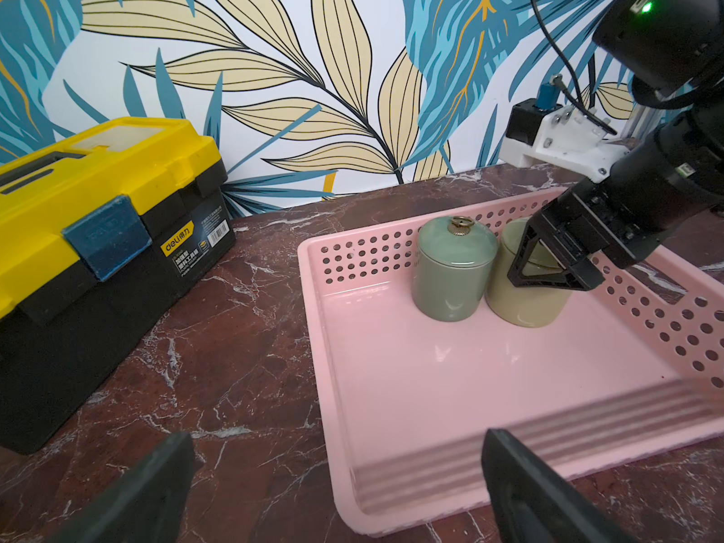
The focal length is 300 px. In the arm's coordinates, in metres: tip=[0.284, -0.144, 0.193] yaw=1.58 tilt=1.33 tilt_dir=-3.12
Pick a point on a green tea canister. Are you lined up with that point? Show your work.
Green tea canister: at (450, 273)
Where the gripper would land if it went straight down: (347, 529)
Error right in the picture: about 0.107 m
Error up in the picture: about 0.187 m
Picture right, in the arm's axes = (cos(yaw), sin(yaw)) = (cos(1.58), sin(1.58)) = (-0.009, 1.000)
Picture up, in the arm's axes = (-sin(yaw), cos(yaw)) = (-1.000, -0.009)
Move = error right * picture right + error up * picture up = 0.107 * (-0.009, 1.000) + 0.187 * (-1.000, -0.009) = (-0.188, 0.105) m
New position = tip + move = (0.284, -0.144) + (-0.188, 0.105) = (0.096, -0.039) m
Distance to move = sqrt((-0.188)^2 + 0.105^2) = 0.215 m
Lined up (within 0.02 m)? 0.215 >= 0.02, so no
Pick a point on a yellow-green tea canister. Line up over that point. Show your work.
Yellow-green tea canister: at (524, 305)
Where the gripper would land if it went straight down: (347, 529)
Error right in the picture: about 0.187 m
Error up in the picture: about 0.178 m
Picture right, in the arm's axes = (cos(yaw), sin(yaw)) = (cos(1.58), sin(1.58)) = (-0.009, 1.000)
Picture up, in the arm's axes = (-sin(yaw), cos(yaw)) = (-1.000, -0.009)
Move = error right * picture right + error up * picture up = 0.187 * (-0.009, 1.000) + 0.178 * (-1.000, -0.009) = (-0.180, 0.185) m
New position = tip + move = (0.284, -0.144) + (-0.180, 0.185) = (0.104, 0.041) m
Distance to move = sqrt((-0.180)^2 + 0.185^2) = 0.258 m
Lined up already (within 0.02 m)? 0.258 >= 0.02, so no
